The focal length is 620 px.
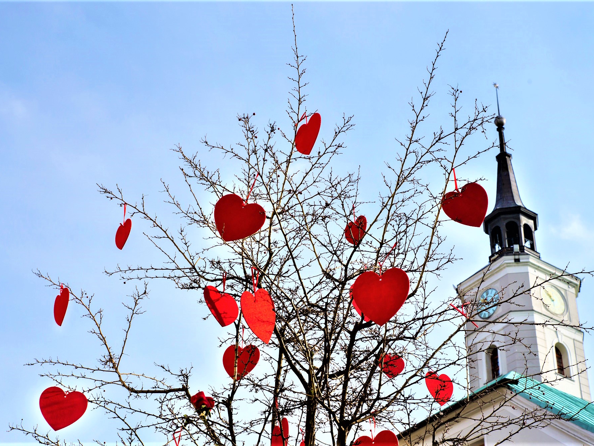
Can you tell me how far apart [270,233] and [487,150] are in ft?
4.40

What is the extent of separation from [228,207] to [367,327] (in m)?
1.03

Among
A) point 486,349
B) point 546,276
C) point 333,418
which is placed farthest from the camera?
point 546,276

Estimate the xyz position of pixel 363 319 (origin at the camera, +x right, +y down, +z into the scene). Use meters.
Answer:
(0.36, 0.53, 3.39)

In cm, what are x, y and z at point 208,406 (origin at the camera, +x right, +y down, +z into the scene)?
(-50, 103, 350)

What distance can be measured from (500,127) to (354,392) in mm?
28860

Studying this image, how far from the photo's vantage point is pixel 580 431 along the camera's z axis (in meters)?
7.29

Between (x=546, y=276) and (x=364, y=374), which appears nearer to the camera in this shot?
(x=364, y=374)

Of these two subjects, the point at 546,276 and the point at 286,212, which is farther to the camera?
the point at 546,276

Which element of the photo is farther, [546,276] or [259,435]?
[546,276]

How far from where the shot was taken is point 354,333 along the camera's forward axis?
132 inches

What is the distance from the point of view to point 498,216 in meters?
26.7

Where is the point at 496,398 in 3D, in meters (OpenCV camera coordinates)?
(2.07, 1.81, 6.36)

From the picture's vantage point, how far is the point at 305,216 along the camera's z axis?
3687mm

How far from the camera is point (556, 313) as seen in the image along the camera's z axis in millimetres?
24781

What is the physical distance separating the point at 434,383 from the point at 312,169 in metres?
1.48

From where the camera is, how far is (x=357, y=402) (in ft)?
11.0

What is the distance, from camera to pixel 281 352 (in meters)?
3.61

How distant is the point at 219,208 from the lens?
3485 mm

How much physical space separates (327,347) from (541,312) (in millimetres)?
23766

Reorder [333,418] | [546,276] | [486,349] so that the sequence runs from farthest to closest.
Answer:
[546,276] → [486,349] → [333,418]

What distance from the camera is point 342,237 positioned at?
12.2ft

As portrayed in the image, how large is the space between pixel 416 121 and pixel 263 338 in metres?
1.57
